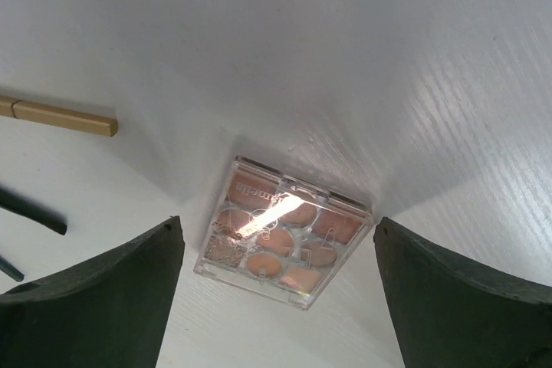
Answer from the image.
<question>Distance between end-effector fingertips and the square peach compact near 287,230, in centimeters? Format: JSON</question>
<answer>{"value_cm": 0.6}</answer>
